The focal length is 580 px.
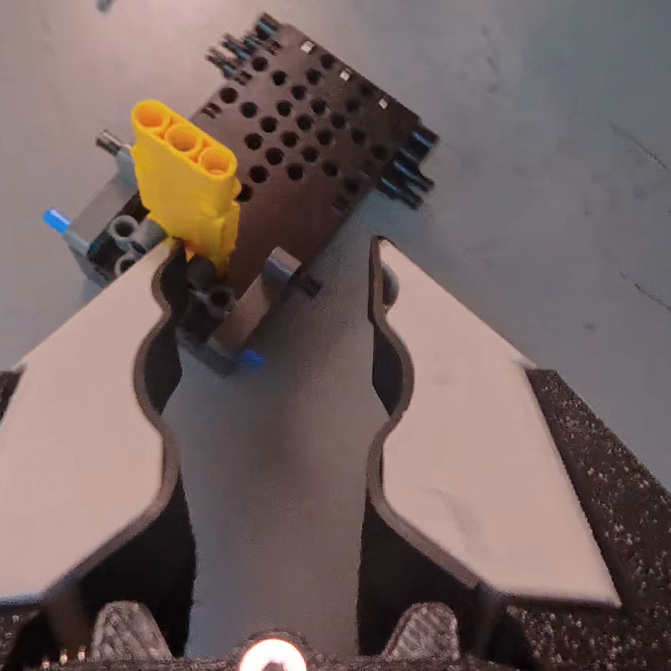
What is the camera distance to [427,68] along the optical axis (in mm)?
226

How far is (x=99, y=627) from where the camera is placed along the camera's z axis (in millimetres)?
59

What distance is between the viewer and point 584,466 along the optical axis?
8.2 cm

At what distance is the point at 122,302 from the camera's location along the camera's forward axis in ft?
0.353

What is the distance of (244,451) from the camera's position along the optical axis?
17.7cm

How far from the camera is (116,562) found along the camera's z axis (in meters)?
0.065

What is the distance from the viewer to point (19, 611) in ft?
0.196

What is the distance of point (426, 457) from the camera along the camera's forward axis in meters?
0.081
